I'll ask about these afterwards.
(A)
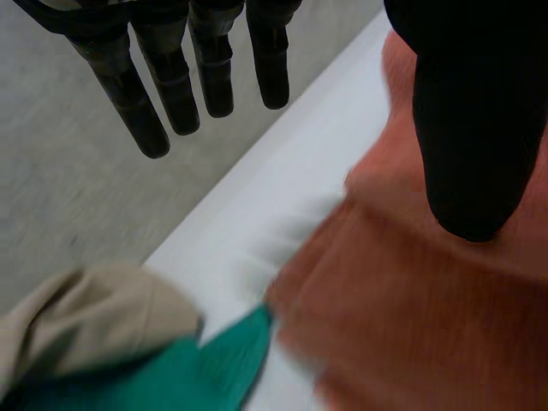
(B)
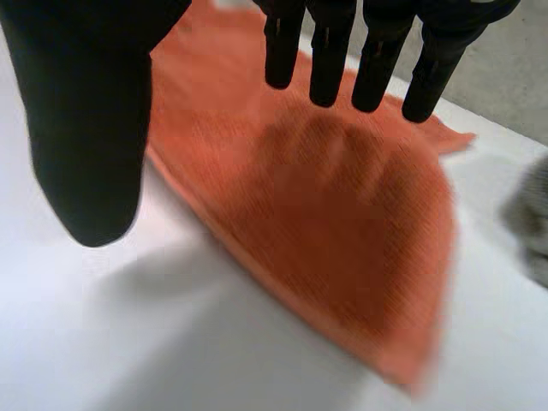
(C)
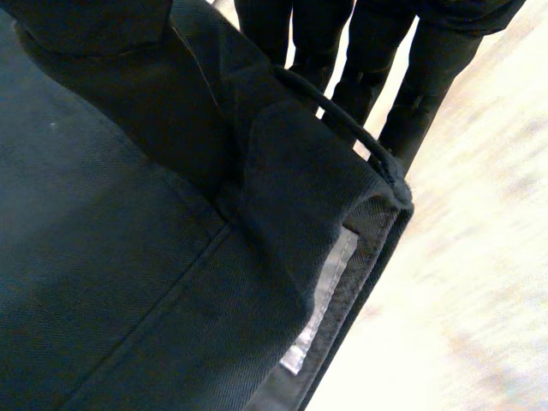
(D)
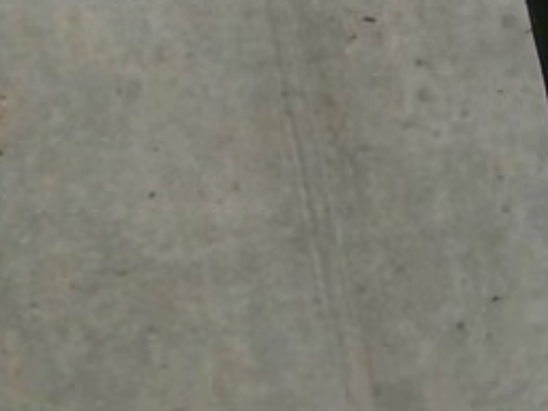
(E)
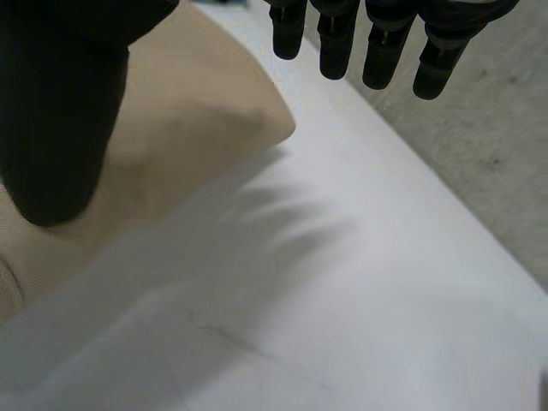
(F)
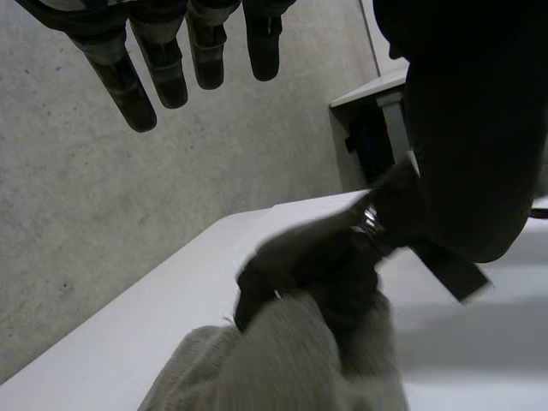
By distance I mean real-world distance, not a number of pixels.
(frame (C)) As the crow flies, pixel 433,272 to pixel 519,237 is five inches.
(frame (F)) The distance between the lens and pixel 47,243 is twenty-three inches.
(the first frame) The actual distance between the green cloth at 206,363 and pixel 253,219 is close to six inches.
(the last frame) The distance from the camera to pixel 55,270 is twenty-three inches.
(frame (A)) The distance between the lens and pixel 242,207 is fourteen inches.
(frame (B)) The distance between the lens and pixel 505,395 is six inches.
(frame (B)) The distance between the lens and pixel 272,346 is five inches.
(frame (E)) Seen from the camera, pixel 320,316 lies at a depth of eight inches.
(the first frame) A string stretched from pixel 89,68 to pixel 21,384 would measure nineteen inches.
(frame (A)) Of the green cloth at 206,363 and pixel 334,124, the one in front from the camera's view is the green cloth at 206,363.
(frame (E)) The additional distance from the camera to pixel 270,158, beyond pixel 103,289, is six inches.
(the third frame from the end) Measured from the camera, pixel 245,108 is twenty-seven inches away.
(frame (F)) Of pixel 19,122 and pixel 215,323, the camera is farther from pixel 19,122.
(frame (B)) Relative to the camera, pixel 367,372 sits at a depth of five inches.
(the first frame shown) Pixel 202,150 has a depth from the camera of twenty-three inches.
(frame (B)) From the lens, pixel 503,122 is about twenty-two inches away.
